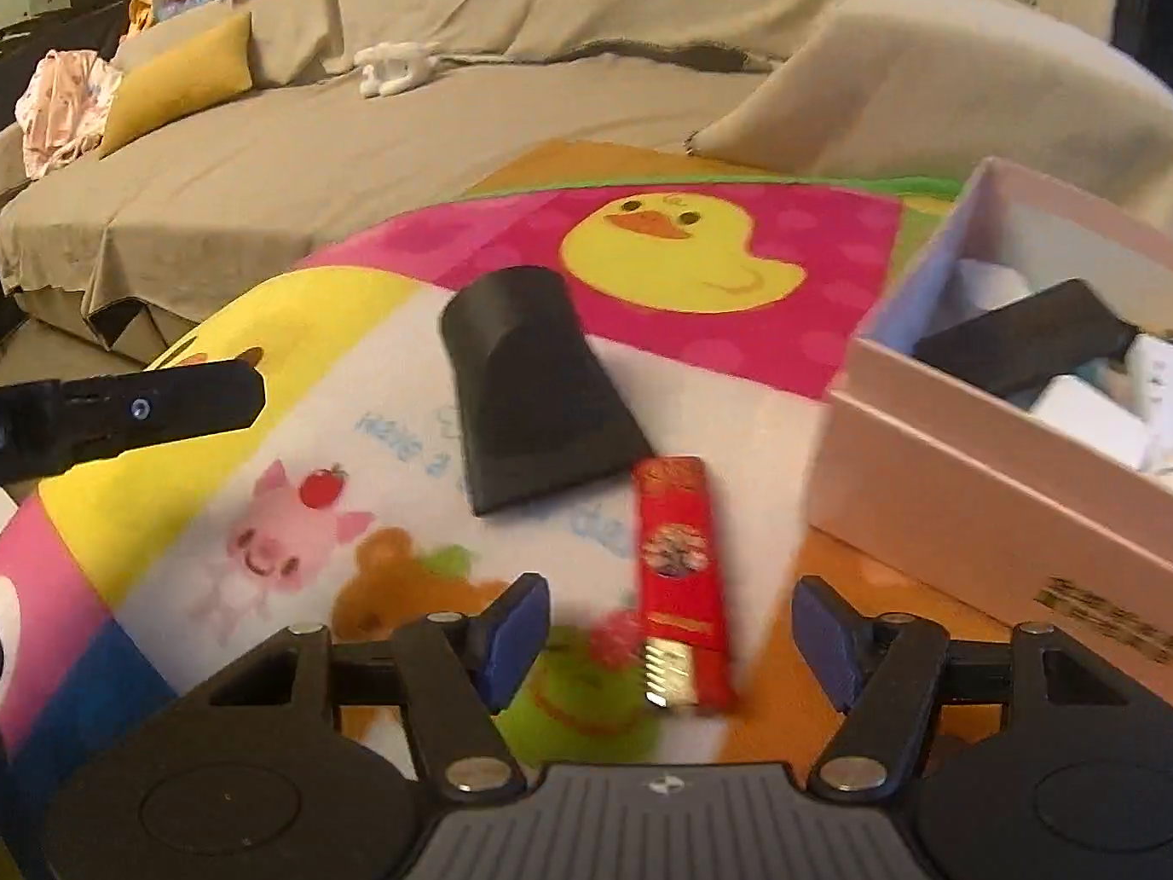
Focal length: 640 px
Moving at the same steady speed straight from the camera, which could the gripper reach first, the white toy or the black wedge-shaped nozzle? the black wedge-shaped nozzle
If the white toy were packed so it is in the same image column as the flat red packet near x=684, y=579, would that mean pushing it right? yes
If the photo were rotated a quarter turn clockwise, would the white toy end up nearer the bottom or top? top
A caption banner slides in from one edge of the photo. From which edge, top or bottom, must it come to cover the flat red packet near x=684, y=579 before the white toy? bottom
